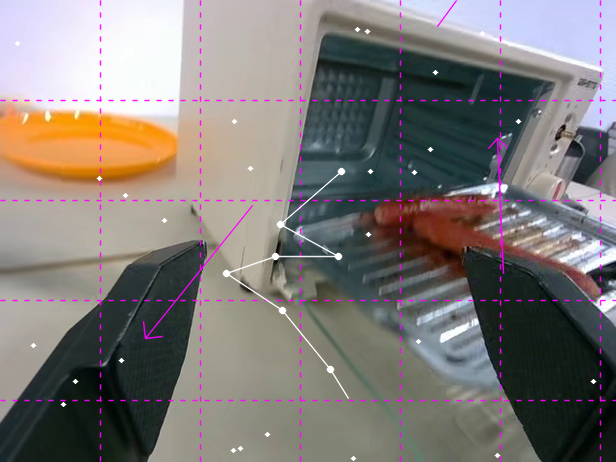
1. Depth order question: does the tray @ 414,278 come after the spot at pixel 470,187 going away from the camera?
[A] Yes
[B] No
[B] No
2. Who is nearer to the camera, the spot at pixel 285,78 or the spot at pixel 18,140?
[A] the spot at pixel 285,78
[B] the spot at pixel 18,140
[A] the spot at pixel 285,78
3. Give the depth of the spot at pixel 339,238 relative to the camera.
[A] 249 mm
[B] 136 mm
[A] 249 mm
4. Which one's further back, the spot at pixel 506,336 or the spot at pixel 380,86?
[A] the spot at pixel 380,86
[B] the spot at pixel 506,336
[A] the spot at pixel 380,86
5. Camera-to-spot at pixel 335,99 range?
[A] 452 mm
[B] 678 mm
[A] 452 mm
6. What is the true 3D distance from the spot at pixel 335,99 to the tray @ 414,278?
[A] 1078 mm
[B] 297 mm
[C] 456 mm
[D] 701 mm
[B] 297 mm
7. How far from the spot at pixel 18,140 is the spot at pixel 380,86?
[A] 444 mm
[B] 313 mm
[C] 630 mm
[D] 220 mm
[A] 444 mm
